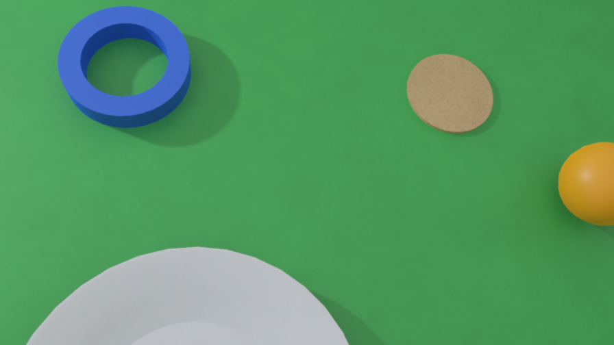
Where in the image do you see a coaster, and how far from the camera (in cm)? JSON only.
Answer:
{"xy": [449, 94], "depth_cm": 55.5}

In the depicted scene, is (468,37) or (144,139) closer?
(144,139)

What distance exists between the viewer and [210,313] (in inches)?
17.69

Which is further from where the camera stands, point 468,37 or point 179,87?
point 468,37

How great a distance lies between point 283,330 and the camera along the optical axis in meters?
0.447

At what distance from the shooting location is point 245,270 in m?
0.451

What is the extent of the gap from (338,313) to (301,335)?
4.1 centimetres

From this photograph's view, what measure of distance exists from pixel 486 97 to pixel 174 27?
1.019 ft

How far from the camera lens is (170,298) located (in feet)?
1.463

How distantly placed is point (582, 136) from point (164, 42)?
1.374 feet

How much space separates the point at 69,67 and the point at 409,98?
315 mm

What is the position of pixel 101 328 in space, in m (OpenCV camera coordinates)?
(-0.158, 0.120, 0.430)

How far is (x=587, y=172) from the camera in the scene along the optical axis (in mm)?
482

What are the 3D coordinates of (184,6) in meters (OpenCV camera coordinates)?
(-0.122, -0.165, 0.556)

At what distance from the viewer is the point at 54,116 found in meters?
0.498

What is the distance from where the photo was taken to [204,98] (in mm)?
523

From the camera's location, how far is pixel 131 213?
1.561ft
